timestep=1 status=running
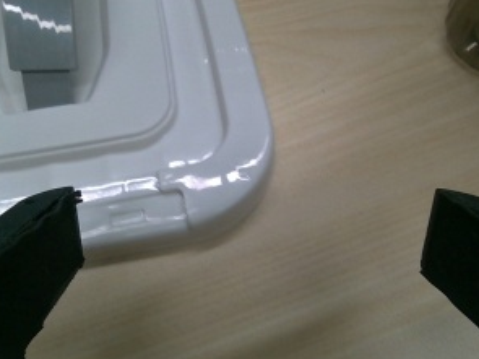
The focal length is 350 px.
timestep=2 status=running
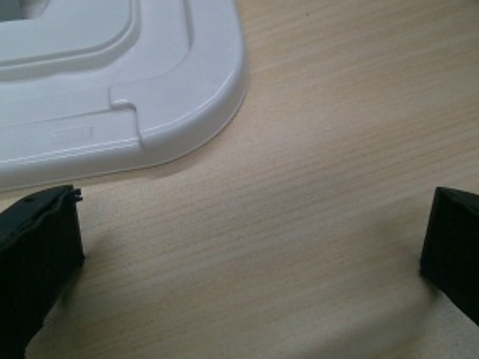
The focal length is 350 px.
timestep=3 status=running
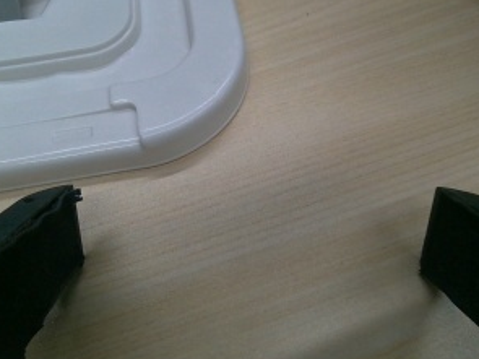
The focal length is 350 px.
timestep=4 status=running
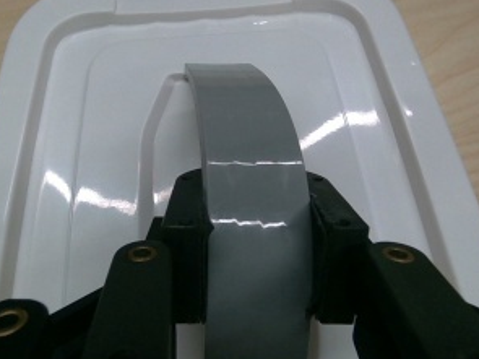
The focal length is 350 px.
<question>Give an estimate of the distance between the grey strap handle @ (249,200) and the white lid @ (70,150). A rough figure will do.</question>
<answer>Somewhere around 4 in.</answer>
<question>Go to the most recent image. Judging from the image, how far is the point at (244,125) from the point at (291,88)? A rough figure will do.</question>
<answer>It's about 3 in.</answer>
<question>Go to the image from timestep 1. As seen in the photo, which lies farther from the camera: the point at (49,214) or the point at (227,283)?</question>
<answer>I think the point at (227,283).</answer>
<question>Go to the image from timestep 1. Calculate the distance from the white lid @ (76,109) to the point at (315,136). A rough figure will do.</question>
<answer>Looks like 4 in.</answer>
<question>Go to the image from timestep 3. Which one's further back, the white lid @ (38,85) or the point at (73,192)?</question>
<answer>Probably the white lid @ (38,85).</answer>
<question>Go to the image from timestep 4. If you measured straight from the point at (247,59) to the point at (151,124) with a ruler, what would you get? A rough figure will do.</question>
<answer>About 2 in apart.</answer>
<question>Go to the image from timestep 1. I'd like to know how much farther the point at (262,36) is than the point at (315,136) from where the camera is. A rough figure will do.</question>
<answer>The point at (262,36) is farther by 1 in.</answer>
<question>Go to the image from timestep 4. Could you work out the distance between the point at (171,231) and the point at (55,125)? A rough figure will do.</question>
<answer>Around 4 in, point to point.</answer>
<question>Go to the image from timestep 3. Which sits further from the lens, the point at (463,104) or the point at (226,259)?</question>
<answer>I think the point at (463,104).</answer>
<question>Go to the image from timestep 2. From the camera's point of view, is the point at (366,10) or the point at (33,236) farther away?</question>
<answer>My answer is the point at (366,10).</answer>
